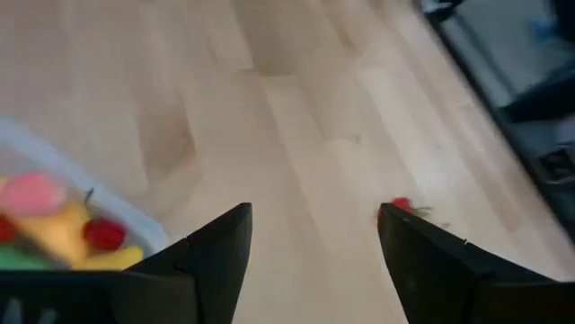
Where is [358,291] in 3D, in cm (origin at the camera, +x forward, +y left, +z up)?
(27.4, -6.4, -11.9)

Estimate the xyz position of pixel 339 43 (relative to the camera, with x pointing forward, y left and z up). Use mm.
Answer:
(412, -69, 172)

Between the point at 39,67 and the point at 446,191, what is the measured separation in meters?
0.46

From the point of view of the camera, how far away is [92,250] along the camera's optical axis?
195 millimetres

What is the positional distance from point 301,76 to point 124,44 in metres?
0.20

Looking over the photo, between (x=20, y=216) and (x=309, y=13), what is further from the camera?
(x=309, y=13)

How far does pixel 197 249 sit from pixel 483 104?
508 millimetres

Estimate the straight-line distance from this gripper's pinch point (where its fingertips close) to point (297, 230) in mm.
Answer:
179

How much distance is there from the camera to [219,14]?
0.37 m

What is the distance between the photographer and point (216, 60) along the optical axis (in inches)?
13.37

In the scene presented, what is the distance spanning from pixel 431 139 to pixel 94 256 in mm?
383

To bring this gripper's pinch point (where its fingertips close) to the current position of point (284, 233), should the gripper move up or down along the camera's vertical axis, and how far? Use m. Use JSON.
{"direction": "down", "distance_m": 0.046}

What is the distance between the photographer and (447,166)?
0.37 m

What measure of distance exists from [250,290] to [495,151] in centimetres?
38.6

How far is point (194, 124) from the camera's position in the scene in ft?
0.98

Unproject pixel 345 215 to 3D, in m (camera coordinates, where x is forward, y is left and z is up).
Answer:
(0.304, -0.057, -0.053)

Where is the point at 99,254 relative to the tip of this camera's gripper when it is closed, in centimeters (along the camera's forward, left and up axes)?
(8.6, 14.0, -4.2)

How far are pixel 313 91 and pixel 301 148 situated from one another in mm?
85

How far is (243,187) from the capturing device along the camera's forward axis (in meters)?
0.29

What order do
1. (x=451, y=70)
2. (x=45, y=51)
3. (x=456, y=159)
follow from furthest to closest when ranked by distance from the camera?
(x=451, y=70), (x=456, y=159), (x=45, y=51)

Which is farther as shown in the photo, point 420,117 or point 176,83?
point 420,117

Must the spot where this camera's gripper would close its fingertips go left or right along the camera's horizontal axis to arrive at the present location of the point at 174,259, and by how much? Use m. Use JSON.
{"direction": "left", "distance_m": 0.036}

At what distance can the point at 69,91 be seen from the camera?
0.28 metres

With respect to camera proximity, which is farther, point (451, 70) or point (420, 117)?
point (451, 70)

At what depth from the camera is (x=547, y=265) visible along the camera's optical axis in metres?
0.35

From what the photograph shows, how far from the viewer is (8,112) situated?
254 mm

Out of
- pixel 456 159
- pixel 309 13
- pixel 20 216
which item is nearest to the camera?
pixel 20 216
